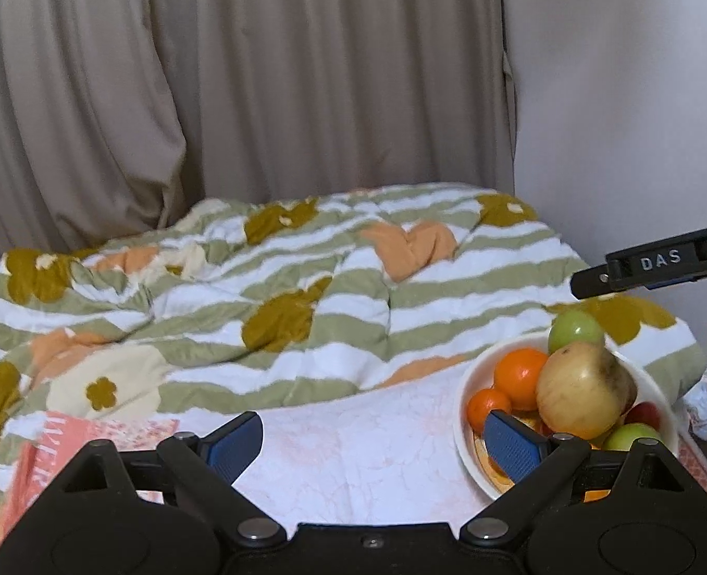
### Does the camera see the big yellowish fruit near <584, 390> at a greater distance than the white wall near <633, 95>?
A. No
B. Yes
A. No

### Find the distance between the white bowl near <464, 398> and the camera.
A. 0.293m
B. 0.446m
A. 0.293m

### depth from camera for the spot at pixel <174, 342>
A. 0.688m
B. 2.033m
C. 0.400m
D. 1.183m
A. 0.688m

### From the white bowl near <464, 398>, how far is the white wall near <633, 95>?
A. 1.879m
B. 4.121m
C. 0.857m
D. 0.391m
C. 0.857m

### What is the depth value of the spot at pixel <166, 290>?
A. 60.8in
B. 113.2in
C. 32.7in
C. 32.7in

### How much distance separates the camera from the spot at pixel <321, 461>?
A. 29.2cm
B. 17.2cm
A. 29.2cm

